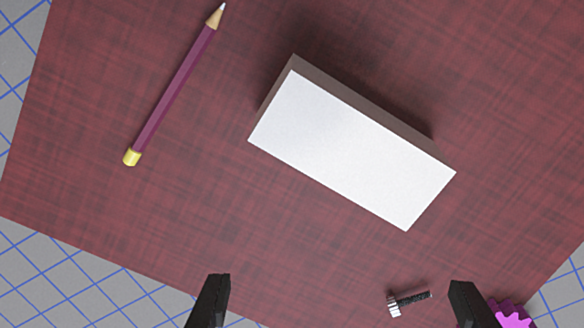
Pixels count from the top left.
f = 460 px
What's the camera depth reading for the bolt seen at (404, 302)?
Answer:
309 mm
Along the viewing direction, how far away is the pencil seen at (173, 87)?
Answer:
254 mm
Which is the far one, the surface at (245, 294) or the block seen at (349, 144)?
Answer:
The surface at (245, 294)
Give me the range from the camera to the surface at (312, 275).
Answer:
312 mm
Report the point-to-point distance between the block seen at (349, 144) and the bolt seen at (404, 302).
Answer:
140 mm
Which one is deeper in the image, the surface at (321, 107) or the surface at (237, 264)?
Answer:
The surface at (237, 264)
